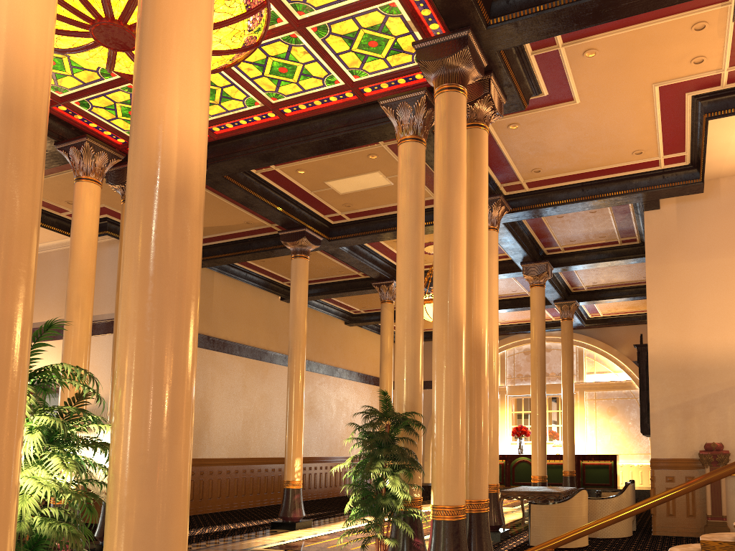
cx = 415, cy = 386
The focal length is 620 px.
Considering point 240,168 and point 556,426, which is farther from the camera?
point 556,426

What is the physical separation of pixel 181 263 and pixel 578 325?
2030cm

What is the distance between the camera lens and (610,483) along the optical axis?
19.1m

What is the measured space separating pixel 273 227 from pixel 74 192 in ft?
15.2

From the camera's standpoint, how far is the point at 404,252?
7.67 meters

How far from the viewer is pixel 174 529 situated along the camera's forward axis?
2755 millimetres

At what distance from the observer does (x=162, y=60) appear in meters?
2.89

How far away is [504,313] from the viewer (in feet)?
70.4

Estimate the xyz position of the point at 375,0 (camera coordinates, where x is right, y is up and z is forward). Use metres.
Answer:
(-0.48, 4.04, 6.52)

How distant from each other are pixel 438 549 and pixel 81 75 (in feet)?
24.0

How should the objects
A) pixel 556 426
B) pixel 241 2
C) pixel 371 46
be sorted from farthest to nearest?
pixel 556 426 → pixel 371 46 → pixel 241 2

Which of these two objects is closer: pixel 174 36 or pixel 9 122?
pixel 9 122

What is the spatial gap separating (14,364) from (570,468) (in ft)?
55.9

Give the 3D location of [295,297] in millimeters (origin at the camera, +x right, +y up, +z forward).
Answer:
(-2436, 1775, 12405)

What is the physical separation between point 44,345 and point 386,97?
590 centimetres

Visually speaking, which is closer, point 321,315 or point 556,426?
point 321,315

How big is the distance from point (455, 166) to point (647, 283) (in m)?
6.15

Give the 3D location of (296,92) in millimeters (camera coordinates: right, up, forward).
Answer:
(-1647, 3881, 8242)

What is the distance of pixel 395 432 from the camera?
6.66 m

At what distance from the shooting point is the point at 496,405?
10658 millimetres

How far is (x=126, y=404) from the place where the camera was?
273cm

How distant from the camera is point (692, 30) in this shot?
7.05 m

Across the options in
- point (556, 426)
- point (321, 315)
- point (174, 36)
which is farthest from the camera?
point (556, 426)
